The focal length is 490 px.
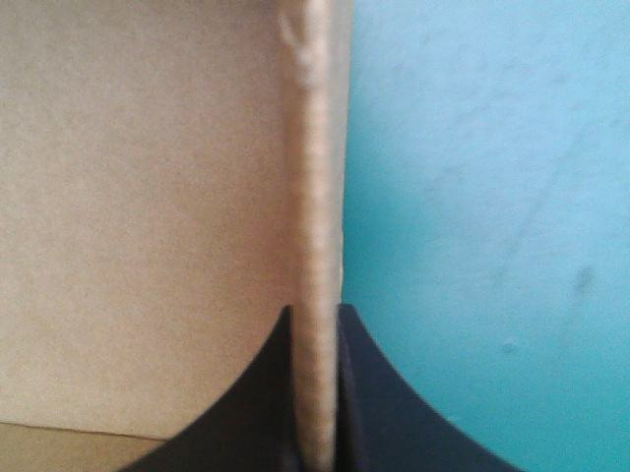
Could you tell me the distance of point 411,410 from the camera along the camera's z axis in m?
0.076

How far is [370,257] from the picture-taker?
193 mm

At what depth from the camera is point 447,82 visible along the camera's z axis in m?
0.178

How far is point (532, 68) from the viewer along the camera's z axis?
0.175m

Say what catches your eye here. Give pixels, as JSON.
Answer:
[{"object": "brown cardboard box", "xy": [147, 197]}]

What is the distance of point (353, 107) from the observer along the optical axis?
0.598 feet

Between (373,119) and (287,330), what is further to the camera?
(373,119)

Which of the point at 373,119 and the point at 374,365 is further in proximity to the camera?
the point at 373,119

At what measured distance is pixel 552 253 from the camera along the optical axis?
189mm

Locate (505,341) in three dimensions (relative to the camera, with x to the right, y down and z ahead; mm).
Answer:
(77, 52, 197)

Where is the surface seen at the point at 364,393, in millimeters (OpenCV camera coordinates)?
(8, 30, 80)

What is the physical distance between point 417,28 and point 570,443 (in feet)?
0.585

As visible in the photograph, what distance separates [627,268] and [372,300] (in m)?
0.098

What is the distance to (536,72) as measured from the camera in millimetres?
176

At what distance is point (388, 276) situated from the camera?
19.5 centimetres

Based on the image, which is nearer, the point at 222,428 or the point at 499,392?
the point at 222,428

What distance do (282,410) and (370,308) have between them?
12.7cm

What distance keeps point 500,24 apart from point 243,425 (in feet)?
0.527
